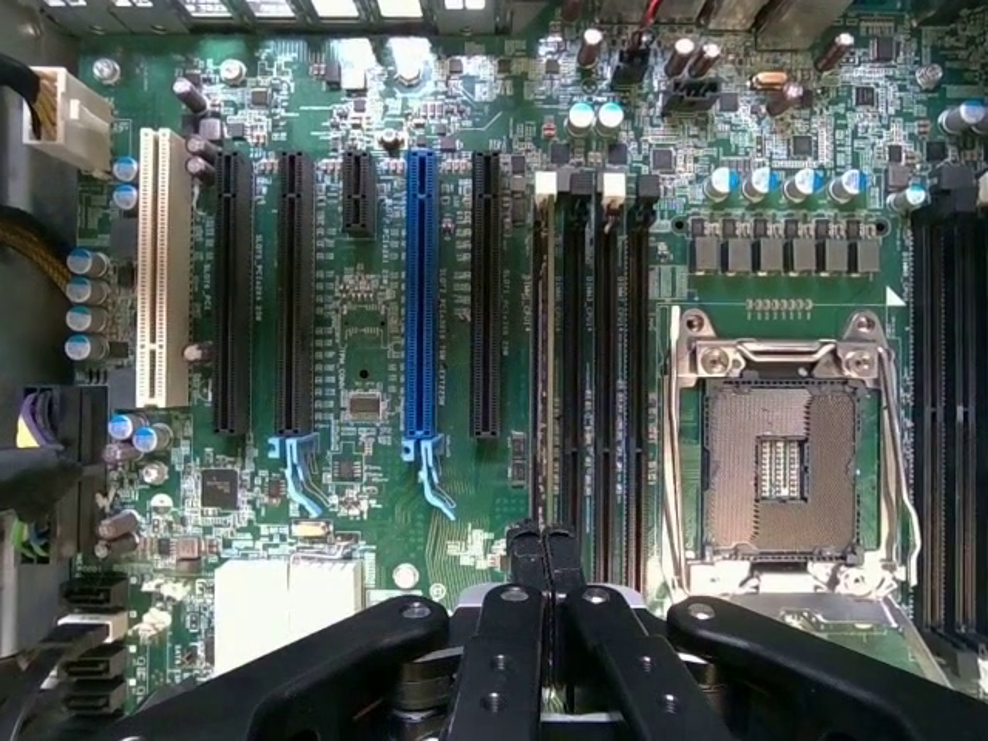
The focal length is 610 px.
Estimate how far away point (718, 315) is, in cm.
19.6
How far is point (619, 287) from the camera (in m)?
0.196
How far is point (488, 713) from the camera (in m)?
0.073
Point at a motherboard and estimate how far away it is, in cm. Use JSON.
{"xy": [420, 294], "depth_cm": 19.0}
